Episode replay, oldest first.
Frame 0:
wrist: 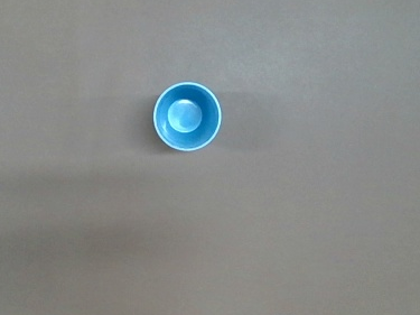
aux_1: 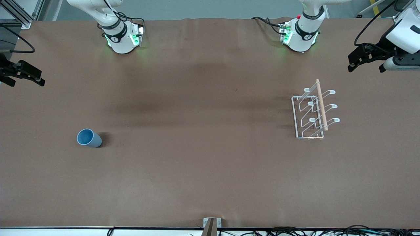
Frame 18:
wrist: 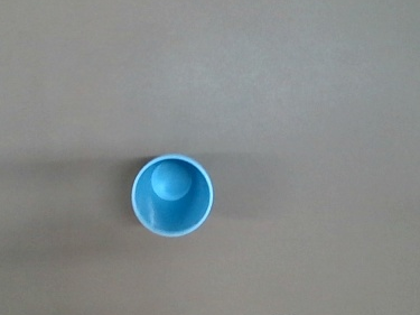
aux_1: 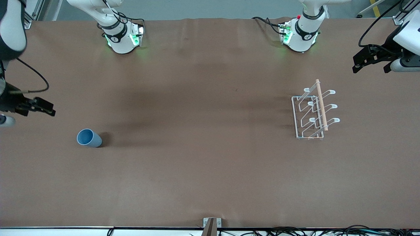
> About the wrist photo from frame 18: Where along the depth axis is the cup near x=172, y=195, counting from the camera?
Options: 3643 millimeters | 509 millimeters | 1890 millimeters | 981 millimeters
509 millimeters
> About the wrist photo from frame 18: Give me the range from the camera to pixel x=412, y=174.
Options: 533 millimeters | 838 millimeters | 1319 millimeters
533 millimeters
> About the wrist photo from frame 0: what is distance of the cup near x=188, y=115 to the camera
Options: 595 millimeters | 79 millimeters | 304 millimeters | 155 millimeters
595 millimeters
